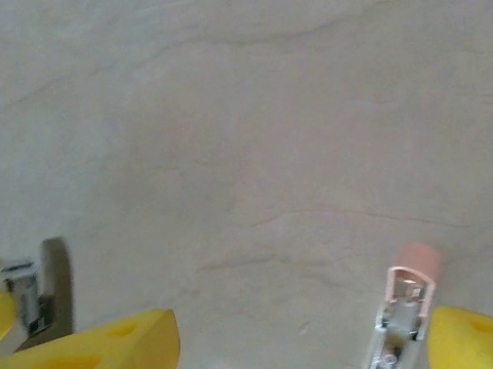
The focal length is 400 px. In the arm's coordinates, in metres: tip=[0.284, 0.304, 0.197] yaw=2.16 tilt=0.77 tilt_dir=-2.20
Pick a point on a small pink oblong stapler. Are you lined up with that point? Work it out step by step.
Small pink oblong stapler: pixel (404, 325)
Where the gripper would land if lowered vertically: (386, 300)
Gap right in the image ≈ 0.009 m
Gap up in the image ≈ -0.016 m
Image right, in the arm's axes = (cos(yaw), sin(yaw)) = (cos(2.16), sin(2.16)) = (-0.556, 0.831)
Image up, in the arm's axes = (-sin(yaw), cos(yaw)) = (-0.831, -0.556)
Move = gap right * image right + gap up * image up = 0.009 * (-0.556, 0.831) + (-0.016) * (-0.831, -0.556) = (0.008, 0.016) m
New position = tip + move = (0.284, 0.304) + (0.008, 0.016) = (0.292, 0.320) m
Length of the move = sqrt(0.008^2 + 0.016^2) = 0.018 m
Lined up (within 0.02 m)? 0.018 < 0.02, so yes
